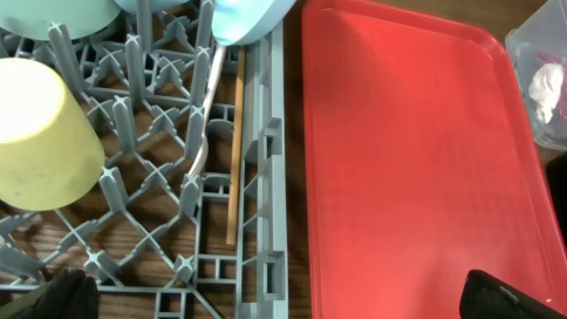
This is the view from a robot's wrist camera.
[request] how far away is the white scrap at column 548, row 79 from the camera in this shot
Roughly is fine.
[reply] 49 cm
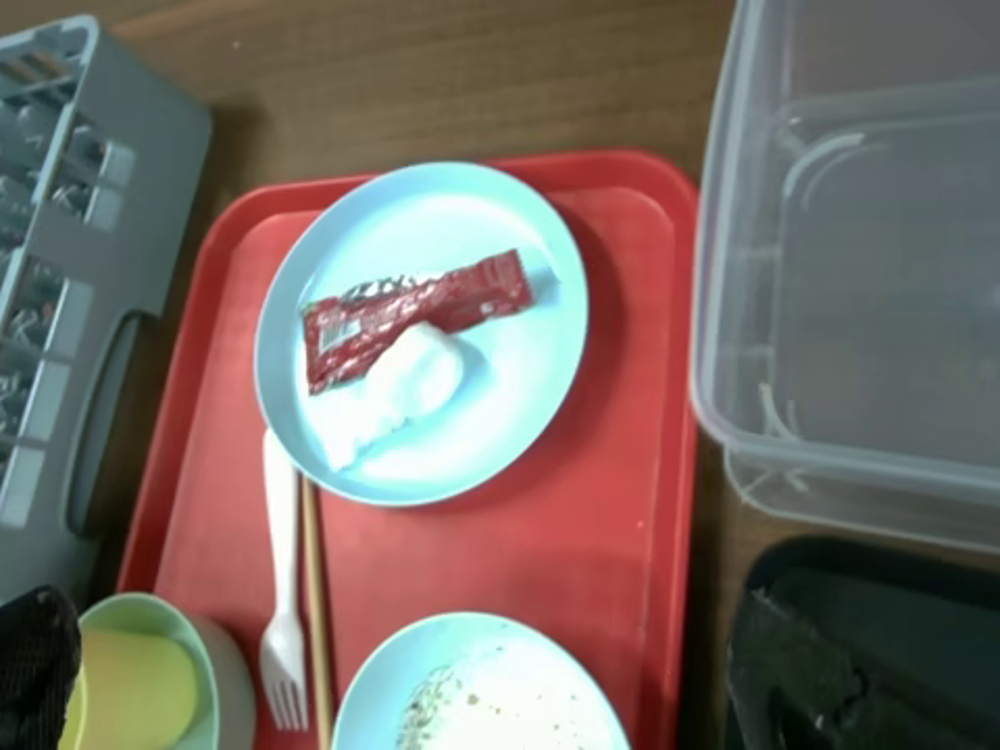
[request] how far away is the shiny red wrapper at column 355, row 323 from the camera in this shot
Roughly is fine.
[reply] 37 cm
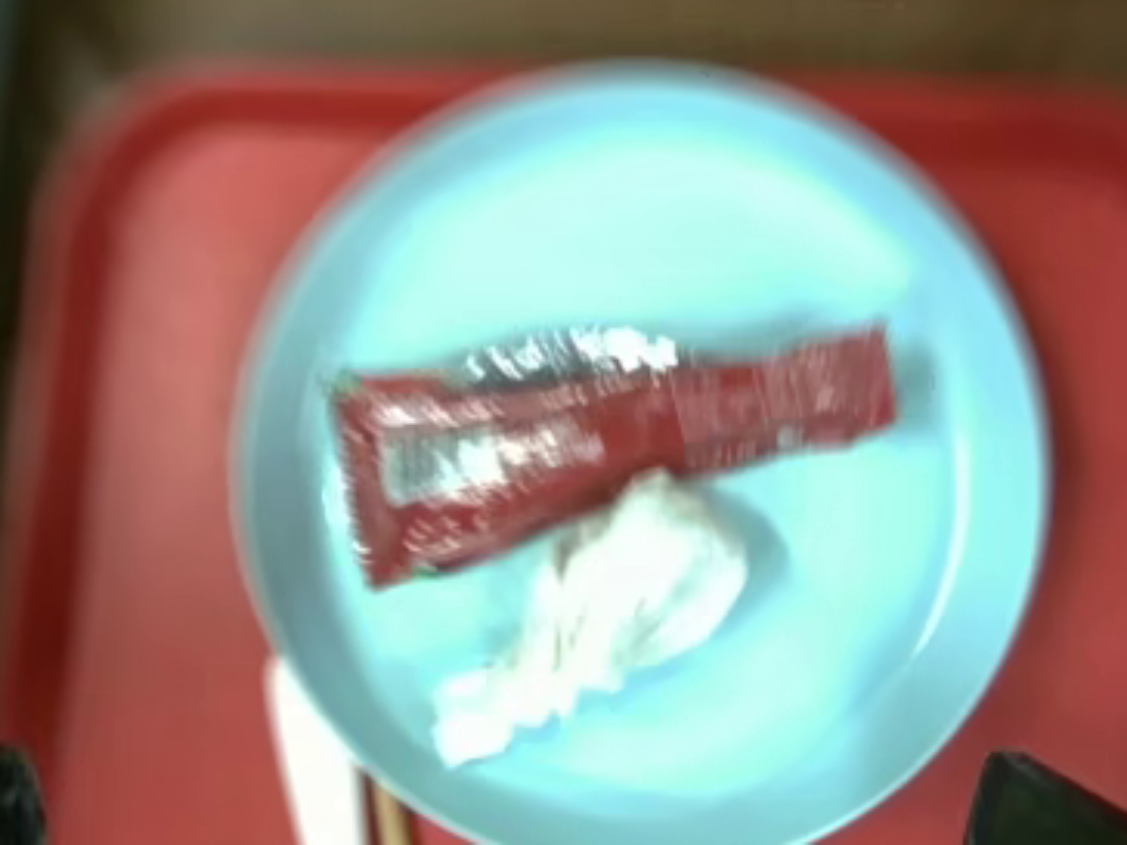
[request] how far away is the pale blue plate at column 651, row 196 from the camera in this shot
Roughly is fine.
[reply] 24 cm
